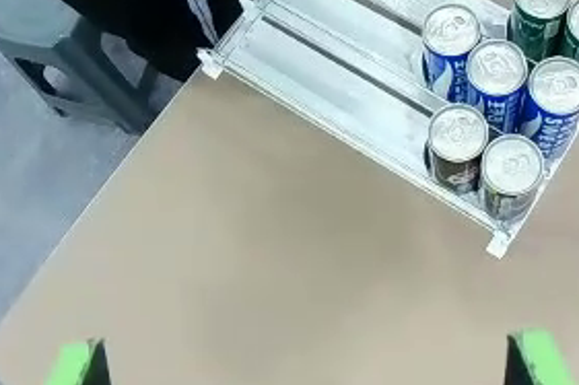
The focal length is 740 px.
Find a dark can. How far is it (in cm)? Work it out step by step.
Position in the image: (460, 134)
Edges: (427, 149), (483, 149)
Size in pixels = 483 - 427 = 56 px
Real size: about 4.7 cm
Depth = focal length * real size / size in pixels = 740 * 4.7 / 56 = 62.1 cm
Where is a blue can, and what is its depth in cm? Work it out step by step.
Position in the image: (497, 62)
Edges: (468, 87), (524, 87)
Size in pixels = 524 - 468 = 56 px
Real size: about 4.7 cm
Depth = focal length * real size / size in pixels = 740 * 4.7 / 56 = 62.1 cm
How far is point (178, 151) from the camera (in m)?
0.793
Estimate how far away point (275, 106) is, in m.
0.789
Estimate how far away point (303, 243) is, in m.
0.733
